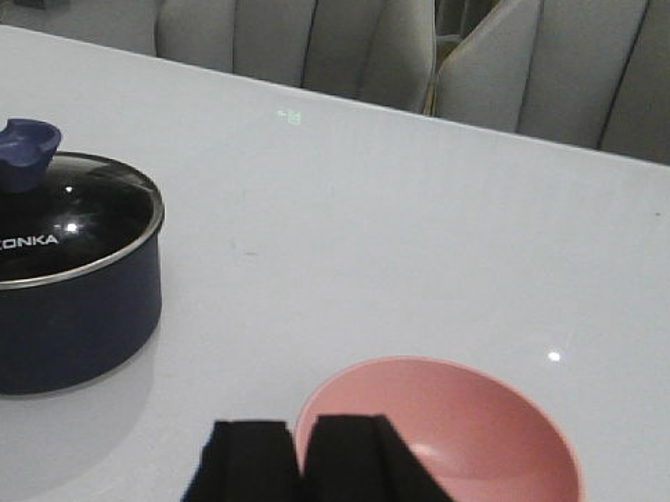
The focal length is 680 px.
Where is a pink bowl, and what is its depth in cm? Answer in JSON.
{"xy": [485, 441], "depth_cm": 37.1}
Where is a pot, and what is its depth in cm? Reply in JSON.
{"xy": [17, 252], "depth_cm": 37.8}
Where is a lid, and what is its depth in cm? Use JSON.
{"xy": [69, 206], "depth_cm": 41.7}
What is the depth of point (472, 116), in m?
1.033
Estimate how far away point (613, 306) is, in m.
0.539
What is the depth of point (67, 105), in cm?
82.5
